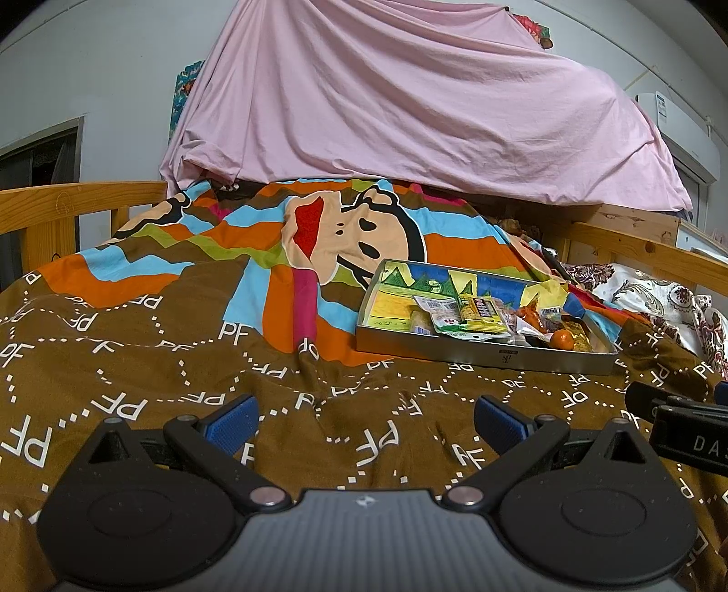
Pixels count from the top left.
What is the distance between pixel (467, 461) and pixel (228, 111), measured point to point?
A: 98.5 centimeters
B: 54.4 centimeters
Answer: A
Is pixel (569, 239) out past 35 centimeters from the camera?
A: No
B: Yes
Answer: B
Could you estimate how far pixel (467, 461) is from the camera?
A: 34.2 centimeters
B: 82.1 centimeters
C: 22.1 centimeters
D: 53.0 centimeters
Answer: C
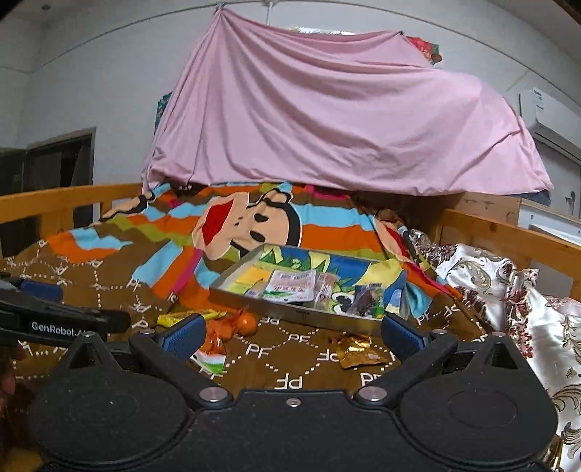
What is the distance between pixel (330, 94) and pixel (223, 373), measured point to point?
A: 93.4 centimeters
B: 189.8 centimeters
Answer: A
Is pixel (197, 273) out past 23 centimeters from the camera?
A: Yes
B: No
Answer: A
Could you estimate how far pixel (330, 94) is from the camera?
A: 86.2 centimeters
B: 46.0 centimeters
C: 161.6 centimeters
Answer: A
